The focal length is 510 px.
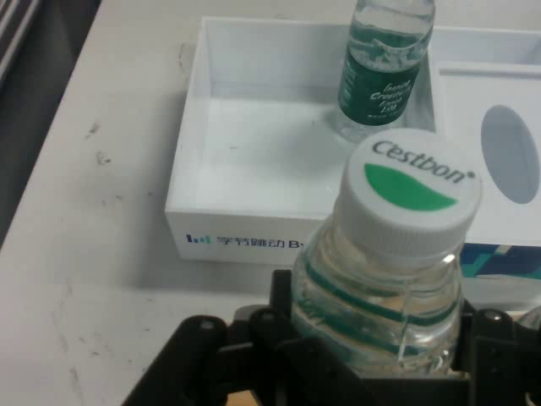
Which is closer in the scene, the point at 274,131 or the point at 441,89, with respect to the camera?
the point at 441,89

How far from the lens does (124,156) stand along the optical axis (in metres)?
0.463

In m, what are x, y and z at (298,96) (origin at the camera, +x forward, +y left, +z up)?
(0.499, -0.027, 0.103)

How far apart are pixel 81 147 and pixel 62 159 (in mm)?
19

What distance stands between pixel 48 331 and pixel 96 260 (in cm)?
6.3

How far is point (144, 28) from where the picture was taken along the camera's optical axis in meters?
0.550

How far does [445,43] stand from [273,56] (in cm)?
15.2

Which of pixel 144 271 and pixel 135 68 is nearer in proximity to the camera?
pixel 144 271

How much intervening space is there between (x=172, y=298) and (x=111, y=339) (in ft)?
0.170

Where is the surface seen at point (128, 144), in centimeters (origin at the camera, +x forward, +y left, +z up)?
(47.0, 13.1, 5.3)

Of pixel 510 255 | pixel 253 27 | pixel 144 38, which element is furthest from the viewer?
pixel 144 38

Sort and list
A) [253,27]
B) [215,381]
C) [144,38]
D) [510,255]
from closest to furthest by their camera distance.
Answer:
[215,381]
[510,255]
[253,27]
[144,38]

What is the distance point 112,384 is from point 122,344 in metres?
0.028

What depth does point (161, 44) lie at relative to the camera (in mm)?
538

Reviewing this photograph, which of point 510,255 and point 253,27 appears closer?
point 510,255

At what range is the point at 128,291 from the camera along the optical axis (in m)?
0.394

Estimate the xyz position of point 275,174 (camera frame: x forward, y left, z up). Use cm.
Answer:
(45.1, -0.4, 2.5)

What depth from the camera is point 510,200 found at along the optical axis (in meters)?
0.364

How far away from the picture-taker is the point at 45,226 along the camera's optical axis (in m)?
0.425

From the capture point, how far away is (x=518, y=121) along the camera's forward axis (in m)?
0.397

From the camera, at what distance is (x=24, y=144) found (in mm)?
691

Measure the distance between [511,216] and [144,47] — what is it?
0.386 m

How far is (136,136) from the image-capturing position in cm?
47.5
